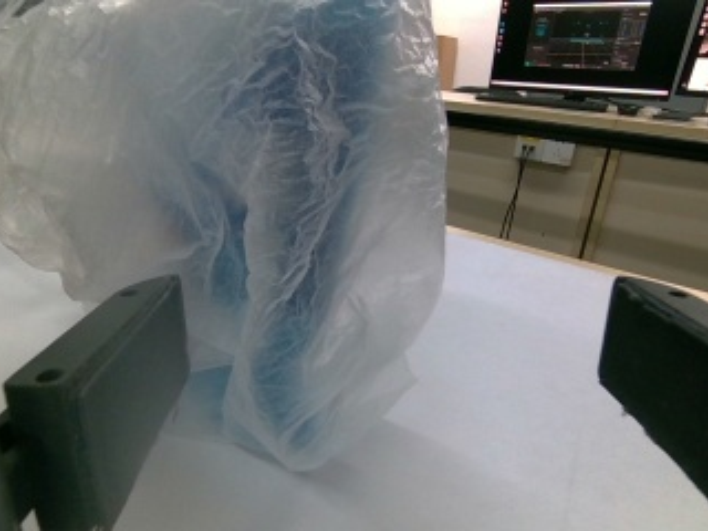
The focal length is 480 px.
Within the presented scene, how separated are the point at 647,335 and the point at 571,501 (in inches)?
7.54

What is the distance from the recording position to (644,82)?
159.2 centimetres

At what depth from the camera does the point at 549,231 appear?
1.575 metres

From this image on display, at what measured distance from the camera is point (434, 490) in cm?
23.4

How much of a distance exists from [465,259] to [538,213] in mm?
1172

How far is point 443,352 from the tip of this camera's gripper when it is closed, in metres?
0.247

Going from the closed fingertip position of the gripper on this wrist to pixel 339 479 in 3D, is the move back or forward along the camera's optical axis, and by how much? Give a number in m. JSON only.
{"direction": "forward", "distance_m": 0.122}

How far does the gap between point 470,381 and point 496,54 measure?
1777 millimetres

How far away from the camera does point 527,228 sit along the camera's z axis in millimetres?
1602

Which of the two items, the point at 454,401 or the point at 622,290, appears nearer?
the point at 622,290

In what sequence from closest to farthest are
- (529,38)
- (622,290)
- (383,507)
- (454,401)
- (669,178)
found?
1. (622,290)
2. (383,507)
3. (454,401)
4. (669,178)
5. (529,38)

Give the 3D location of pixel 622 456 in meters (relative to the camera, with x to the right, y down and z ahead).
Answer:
(0.148, 0.105, 0.264)

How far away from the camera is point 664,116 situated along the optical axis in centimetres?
147.4

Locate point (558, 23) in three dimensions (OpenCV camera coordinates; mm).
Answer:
(711, -842, 1667)

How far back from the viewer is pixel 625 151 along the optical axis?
55.28 inches

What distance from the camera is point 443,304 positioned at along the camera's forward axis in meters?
0.418

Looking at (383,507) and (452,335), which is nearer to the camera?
(383,507)

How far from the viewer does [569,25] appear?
1.651 metres

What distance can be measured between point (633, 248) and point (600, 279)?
3.821ft

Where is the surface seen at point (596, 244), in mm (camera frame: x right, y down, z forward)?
(772, -67, 1535)

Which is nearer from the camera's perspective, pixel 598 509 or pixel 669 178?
pixel 598 509

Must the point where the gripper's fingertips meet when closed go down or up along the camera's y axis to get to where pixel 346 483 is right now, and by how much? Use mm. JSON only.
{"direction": "down", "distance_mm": 99}

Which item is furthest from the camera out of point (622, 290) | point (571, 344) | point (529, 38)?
point (529, 38)

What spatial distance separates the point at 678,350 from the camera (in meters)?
0.076

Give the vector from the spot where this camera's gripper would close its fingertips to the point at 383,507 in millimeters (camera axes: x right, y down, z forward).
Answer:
(6, 106, 109)

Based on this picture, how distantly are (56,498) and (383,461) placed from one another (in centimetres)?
20.6

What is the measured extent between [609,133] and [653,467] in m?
1.353
